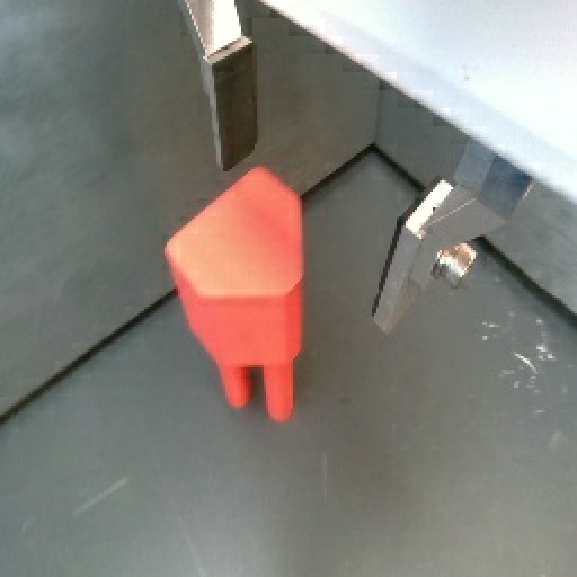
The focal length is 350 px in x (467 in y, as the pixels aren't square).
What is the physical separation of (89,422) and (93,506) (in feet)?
0.13

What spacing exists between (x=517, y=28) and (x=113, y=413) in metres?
0.23

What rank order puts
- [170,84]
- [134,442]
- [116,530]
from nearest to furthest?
[116,530] < [134,442] < [170,84]

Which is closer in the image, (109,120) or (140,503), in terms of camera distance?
(140,503)

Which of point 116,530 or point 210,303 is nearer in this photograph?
point 210,303

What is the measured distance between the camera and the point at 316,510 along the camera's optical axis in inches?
7.35

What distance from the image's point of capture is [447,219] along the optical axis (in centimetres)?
9.6

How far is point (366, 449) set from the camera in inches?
7.89

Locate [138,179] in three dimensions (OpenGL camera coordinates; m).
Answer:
(-0.095, 0.056, -0.233)

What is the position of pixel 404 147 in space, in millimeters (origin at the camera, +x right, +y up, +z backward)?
(106, 93, -302)

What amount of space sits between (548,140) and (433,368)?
0.579 ft

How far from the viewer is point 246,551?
179mm

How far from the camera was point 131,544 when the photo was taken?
0.596 feet

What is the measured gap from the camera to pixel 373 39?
7.9cm

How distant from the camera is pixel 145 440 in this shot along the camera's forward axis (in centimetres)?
20.6

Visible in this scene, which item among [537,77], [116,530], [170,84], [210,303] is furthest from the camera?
[170,84]

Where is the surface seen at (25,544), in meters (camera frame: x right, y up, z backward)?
(-0.134, -0.099, -0.183)

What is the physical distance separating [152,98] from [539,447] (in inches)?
11.02

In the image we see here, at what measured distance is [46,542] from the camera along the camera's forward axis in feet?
0.60

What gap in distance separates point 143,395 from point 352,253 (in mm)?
164

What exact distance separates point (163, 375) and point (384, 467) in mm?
140

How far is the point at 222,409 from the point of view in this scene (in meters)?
0.21

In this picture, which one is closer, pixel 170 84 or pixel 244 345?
pixel 244 345
